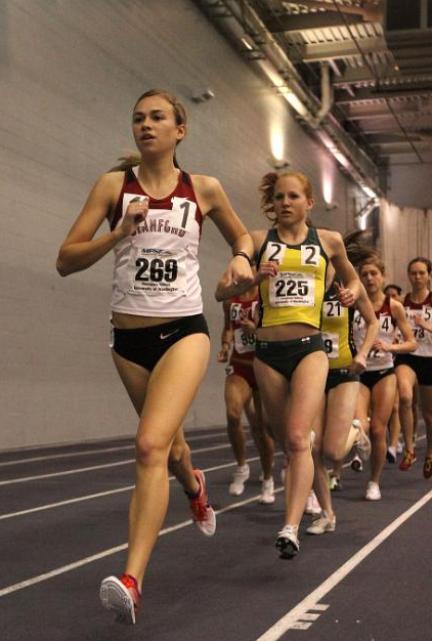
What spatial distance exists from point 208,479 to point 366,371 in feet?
6.36

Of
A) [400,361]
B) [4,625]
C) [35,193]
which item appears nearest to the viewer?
[4,625]

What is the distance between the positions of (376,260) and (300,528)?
108 inches

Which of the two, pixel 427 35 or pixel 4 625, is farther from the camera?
pixel 427 35

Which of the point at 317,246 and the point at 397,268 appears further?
the point at 397,268

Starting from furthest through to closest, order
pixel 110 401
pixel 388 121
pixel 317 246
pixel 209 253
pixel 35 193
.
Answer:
pixel 388 121, pixel 209 253, pixel 110 401, pixel 35 193, pixel 317 246

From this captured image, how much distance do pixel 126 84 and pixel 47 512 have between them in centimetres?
1004

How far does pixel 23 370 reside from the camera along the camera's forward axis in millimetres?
13076

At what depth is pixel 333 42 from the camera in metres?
23.7

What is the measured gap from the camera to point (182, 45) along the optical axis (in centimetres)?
1835

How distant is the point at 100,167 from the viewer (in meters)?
15.3

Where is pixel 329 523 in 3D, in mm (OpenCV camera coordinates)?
(720, 1293, 6553)

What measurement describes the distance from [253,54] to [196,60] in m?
3.10

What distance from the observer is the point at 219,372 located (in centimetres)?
2185

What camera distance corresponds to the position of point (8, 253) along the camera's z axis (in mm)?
12634

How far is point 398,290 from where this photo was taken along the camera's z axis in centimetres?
1278

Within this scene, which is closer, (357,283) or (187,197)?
(187,197)

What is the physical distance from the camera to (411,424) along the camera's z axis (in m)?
11.5

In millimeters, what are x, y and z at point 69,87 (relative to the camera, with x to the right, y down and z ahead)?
(-2023, -3206, 14228)

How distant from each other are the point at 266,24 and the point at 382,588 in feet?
61.8

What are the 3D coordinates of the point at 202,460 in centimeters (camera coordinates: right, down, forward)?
(-17, 167, 1232)

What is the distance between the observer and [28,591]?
466 cm

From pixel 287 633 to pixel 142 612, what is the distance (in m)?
0.68
